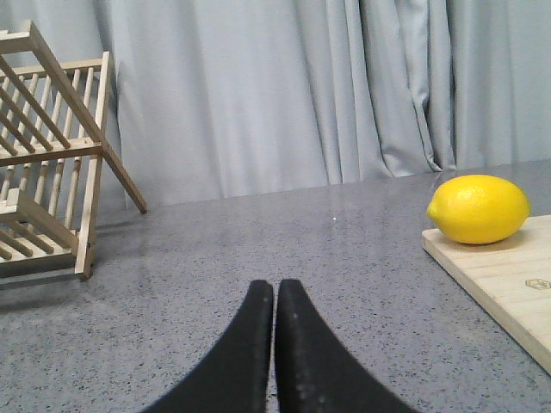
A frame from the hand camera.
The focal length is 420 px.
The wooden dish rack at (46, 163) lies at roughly 57.3 centimeters from the camera.
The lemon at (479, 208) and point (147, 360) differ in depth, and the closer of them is point (147, 360).
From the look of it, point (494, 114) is 78.5 centimeters from the camera.
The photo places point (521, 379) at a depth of 25.2 centimeters.
